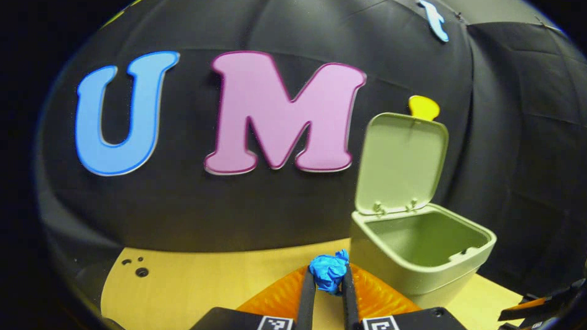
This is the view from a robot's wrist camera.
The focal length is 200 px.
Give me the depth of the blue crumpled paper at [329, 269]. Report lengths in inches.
4.5

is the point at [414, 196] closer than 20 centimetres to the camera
no

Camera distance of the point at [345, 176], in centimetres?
51.4

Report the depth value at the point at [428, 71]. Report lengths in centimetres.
44.4

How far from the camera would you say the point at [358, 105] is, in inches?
17.9

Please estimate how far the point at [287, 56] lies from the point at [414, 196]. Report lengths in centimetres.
43.8

